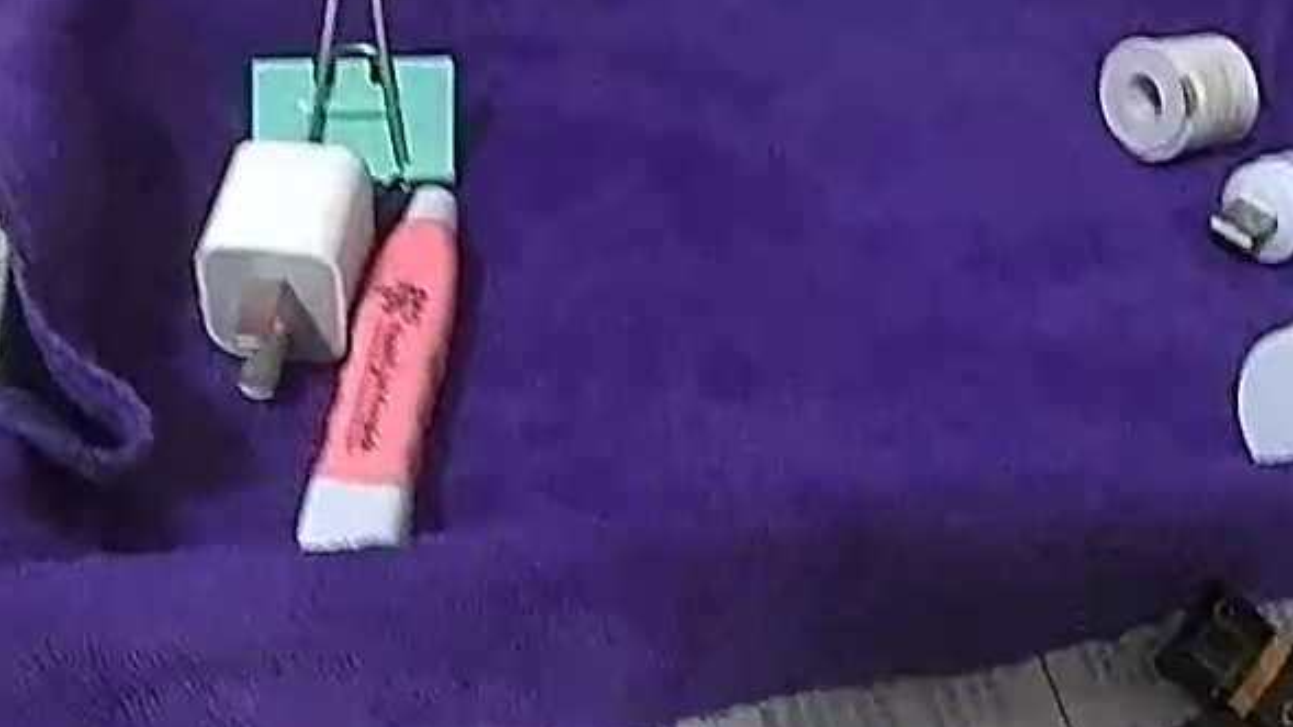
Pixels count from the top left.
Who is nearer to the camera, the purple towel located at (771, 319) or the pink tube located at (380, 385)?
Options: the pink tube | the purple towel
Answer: the pink tube
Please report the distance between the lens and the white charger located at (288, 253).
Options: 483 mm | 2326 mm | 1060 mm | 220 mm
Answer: 220 mm
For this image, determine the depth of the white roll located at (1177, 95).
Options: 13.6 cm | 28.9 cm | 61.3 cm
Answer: 28.9 cm
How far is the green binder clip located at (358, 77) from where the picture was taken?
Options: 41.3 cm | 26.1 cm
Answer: 26.1 cm
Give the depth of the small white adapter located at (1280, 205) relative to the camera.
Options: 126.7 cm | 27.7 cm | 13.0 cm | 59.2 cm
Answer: 27.7 cm
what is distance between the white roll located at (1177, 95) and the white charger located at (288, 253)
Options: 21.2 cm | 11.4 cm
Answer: 21.2 cm
